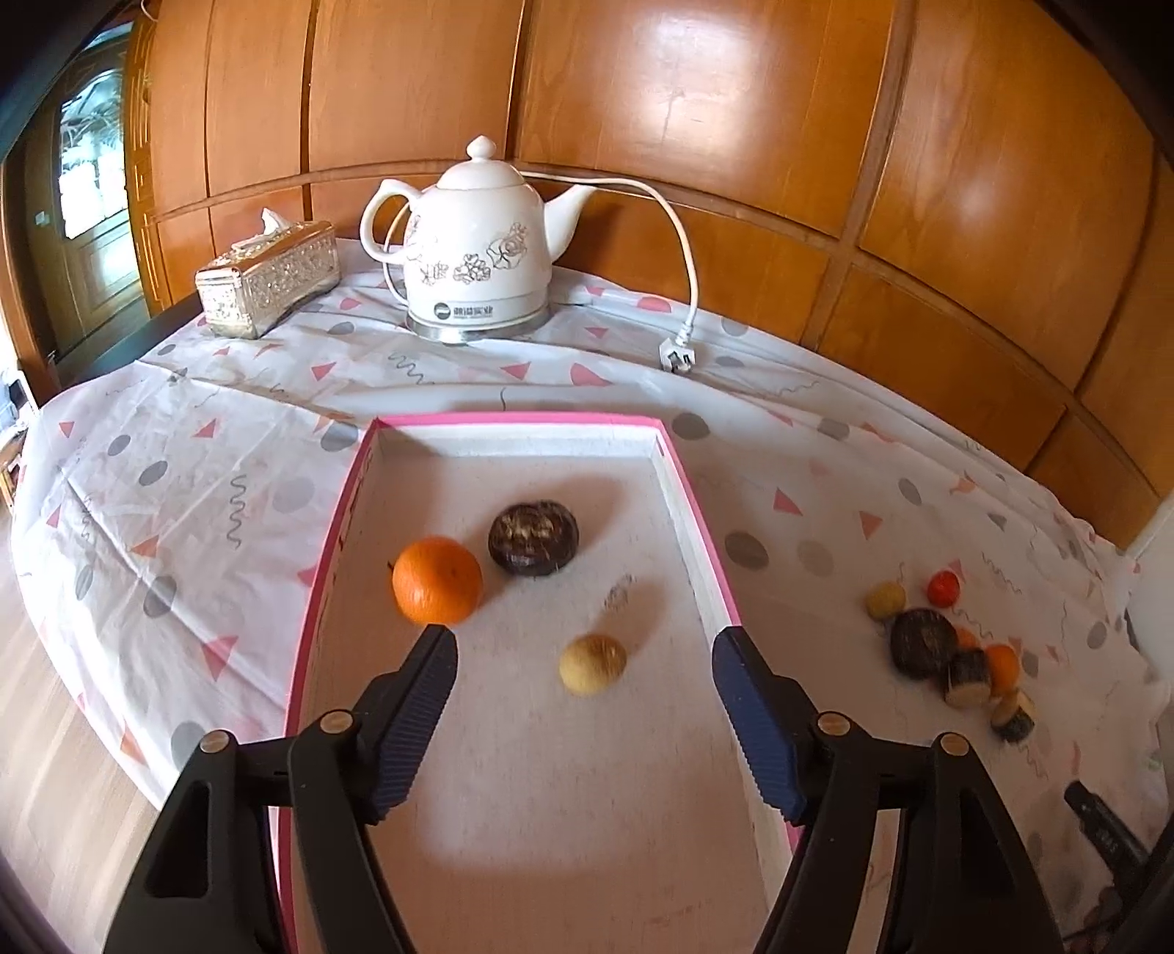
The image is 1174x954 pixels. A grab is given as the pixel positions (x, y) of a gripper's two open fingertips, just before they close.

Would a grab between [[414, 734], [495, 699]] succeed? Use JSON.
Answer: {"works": false, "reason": "misses"}

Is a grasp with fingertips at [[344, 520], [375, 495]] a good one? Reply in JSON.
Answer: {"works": false, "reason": "too_narrow"}

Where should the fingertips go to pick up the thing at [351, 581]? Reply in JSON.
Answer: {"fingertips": [[312, 526], [402, 514]]}

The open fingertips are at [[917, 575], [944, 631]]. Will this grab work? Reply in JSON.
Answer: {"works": false, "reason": "misses"}

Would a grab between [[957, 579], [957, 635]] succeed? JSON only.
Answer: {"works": false, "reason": "slips"}

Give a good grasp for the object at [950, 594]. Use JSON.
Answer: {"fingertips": [[923, 569], [958, 619]]}

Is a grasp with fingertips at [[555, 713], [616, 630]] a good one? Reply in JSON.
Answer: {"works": true}

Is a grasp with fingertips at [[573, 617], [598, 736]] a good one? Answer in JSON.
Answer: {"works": true}

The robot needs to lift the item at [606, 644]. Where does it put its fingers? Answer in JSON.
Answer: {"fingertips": [[537, 656], [641, 688]]}

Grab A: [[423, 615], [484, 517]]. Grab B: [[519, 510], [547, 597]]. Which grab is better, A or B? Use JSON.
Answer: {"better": "B", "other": "misses"}

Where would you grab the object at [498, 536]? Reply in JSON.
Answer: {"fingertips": [[506, 613], [553, 492]]}

